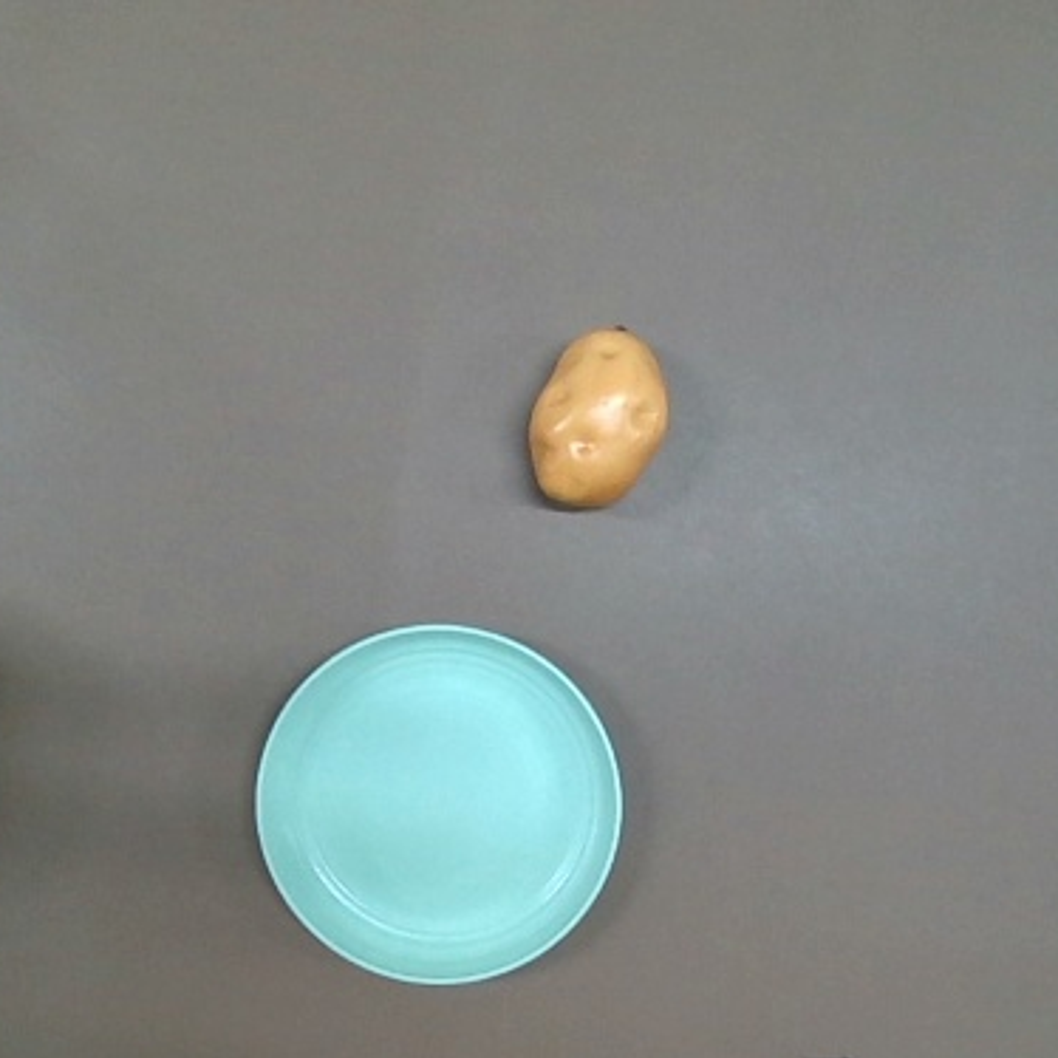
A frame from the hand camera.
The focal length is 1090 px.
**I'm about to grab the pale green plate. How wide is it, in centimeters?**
About 20.0 centimeters

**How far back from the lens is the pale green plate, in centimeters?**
About 60.7 centimeters

